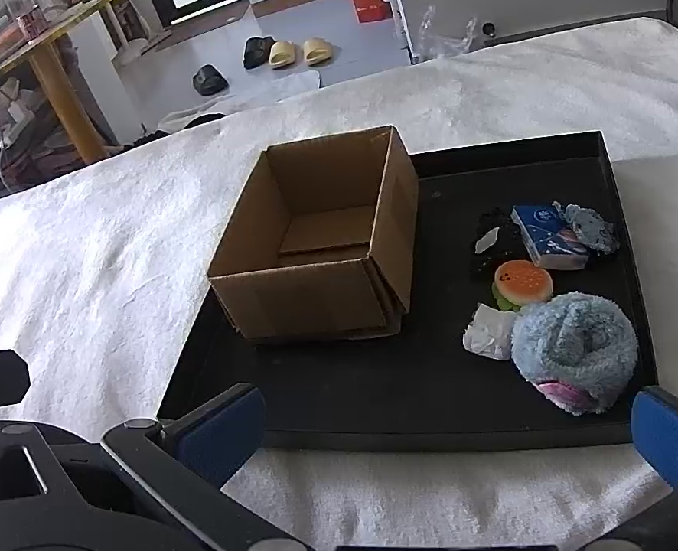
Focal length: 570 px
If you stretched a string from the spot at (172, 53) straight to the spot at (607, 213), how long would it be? 8.9 feet
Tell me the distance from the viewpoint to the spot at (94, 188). 2.9 feet
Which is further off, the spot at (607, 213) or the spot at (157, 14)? the spot at (157, 14)
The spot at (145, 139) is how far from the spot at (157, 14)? 5.1 feet
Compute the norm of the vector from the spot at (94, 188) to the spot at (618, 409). 2.8 feet
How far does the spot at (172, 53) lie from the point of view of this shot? 8.8 feet
